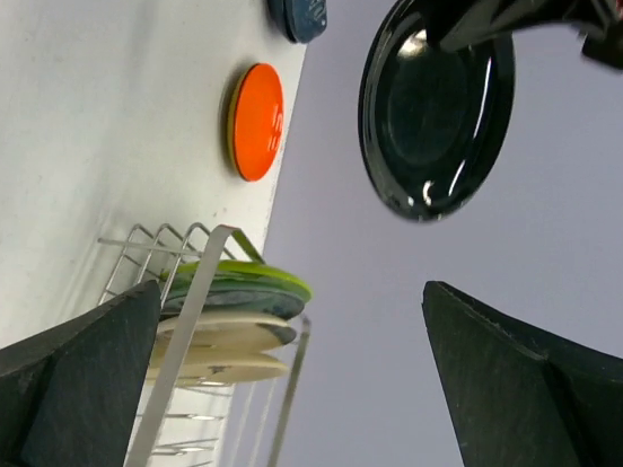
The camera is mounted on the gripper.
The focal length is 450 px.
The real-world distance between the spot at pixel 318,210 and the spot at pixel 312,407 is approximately three hundred fifteen millimetres.
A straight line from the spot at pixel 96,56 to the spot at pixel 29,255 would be one hundred forty-eight millimetres long.
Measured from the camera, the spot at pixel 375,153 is two hundred fifty millimetres away.
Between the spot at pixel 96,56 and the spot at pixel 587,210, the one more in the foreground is the spot at pixel 96,56.
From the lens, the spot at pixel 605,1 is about two hundred sixty-six millimetres away.
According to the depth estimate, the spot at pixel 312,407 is seven hundred six millimetres from the camera.
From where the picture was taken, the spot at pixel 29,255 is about two hundred eighty-eight millimetres away.
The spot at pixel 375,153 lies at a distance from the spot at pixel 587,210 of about five hundred thirty-four millimetres.
